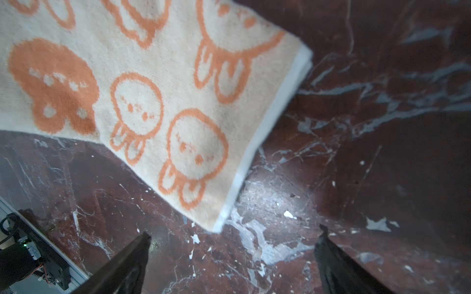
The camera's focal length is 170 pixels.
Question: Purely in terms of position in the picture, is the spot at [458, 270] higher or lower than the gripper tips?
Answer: Lower

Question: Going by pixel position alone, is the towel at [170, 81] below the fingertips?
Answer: No

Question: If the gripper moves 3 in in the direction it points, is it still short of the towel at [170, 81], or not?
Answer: No

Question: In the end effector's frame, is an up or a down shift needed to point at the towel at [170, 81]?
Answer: Up

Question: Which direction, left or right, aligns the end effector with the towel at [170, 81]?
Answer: left

